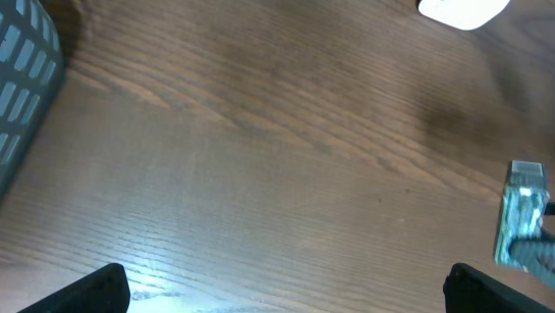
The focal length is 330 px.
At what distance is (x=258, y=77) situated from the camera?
36.7 centimetres

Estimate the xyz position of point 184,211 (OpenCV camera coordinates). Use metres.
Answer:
(-0.096, 0.057, 0.343)

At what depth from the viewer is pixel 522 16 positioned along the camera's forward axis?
447 millimetres

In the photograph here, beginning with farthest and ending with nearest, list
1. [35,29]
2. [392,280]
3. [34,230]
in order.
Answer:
[392,280] > [34,230] > [35,29]

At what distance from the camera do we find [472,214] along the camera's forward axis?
413 millimetres

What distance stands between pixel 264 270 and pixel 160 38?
26.9 cm

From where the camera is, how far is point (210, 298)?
1.125 ft

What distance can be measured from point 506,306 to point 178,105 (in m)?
0.330

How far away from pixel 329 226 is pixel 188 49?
247 mm

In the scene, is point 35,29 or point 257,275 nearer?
point 35,29

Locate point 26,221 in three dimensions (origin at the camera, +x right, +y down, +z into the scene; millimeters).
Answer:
(-238, 62, 314)

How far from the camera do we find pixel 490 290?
7.4 centimetres

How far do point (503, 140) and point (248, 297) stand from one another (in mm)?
380

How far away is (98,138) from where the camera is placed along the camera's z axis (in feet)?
1.085

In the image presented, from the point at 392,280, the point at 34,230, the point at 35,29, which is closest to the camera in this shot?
the point at 35,29

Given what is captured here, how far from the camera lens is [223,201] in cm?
35.2

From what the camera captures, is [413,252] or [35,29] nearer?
[35,29]

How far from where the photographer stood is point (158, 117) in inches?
13.52

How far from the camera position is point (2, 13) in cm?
20.2

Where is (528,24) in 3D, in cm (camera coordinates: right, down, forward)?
(34.4, -18.1, 44.8)

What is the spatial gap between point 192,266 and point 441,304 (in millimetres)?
303

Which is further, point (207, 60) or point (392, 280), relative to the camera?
point (392, 280)

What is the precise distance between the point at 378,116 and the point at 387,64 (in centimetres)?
6.5
